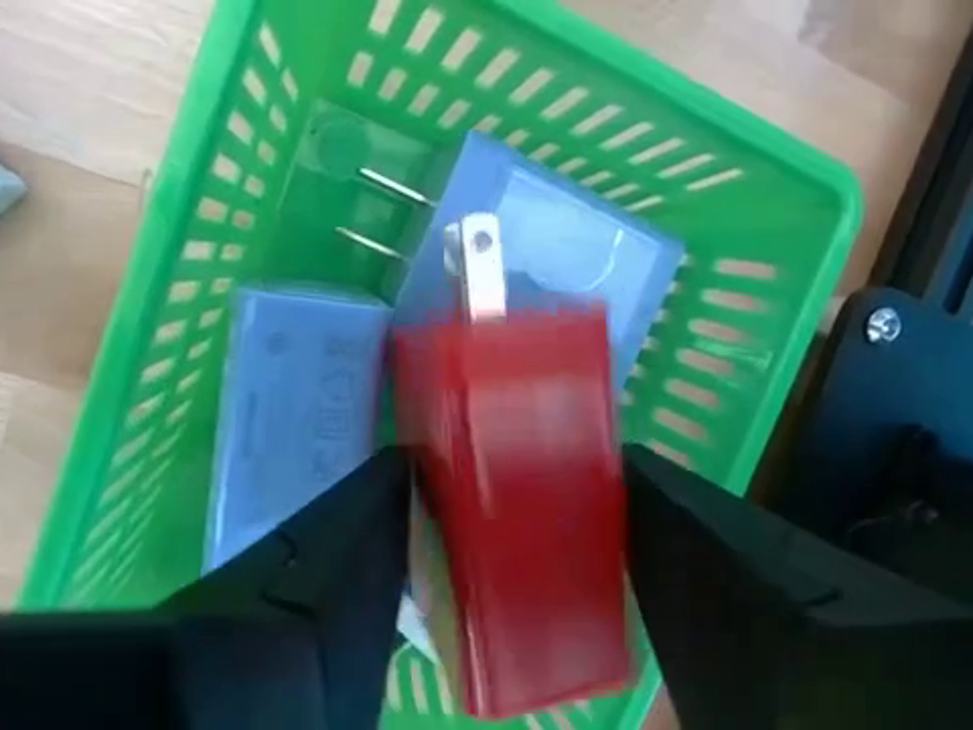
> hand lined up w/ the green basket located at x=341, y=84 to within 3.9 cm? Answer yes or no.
No.
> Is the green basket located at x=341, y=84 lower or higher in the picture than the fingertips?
Higher.
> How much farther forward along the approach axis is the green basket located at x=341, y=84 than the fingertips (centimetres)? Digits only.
5.2
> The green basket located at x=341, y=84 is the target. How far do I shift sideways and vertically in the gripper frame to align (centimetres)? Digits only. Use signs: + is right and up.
-3.5, 6.2
